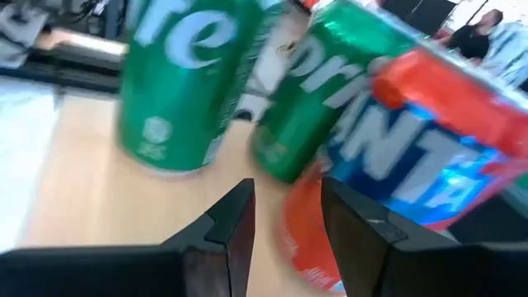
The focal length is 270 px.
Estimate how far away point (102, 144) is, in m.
0.157
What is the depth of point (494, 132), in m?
0.082
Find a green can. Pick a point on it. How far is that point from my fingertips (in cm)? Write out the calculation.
Where the fingertips would meet: at (289, 193), depth ~ 10.9 cm
Green can: at (349, 37), depth ~ 13.8 cm
Forward = object depth - fingertip depth = 13.8 - 10.9 = 2.9 cm
Right of the fingertips ~ 3.4 cm
Down from the fingertips ~ -7.6 cm
Distance = sqrt(forward**2 + right**2 + down**2) = sqrt(2.9**2 + 3.4**2 + (-7.6)**2) = 8.8 cm
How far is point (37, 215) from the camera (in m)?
0.113
